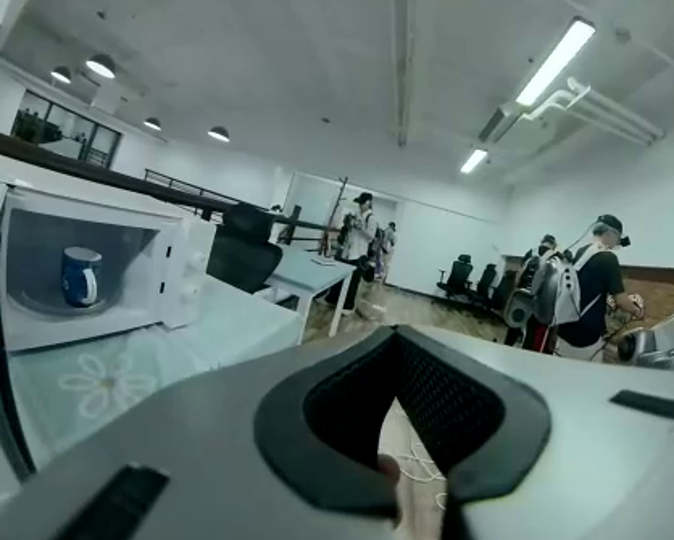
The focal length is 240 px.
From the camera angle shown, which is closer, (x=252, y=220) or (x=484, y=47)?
(x=252, y=220)

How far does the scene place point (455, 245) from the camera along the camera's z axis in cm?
518.3

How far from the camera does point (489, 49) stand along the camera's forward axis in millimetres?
1596

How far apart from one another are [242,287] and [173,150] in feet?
21.182

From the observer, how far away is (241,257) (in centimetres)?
106.6

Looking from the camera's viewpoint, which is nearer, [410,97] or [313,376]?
[313,376]

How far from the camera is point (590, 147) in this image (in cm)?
207.7

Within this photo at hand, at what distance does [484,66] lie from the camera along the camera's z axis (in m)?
1.887

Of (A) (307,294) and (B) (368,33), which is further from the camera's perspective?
(B) (368,33)

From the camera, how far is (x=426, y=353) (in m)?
0.086

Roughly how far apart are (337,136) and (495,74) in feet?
12.264

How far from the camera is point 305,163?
5250 millimetres

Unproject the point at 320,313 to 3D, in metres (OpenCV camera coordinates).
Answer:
(-0.196, 0.499, 2.874)

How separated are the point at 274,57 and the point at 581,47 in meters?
3.907

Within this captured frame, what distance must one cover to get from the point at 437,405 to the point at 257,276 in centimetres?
97.6

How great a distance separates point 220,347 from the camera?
1.828ft

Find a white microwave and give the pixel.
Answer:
(134, 234)

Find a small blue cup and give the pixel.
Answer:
(78, 274)

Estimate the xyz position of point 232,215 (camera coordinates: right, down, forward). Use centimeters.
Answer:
(-52.0, -25.3, 117.6)
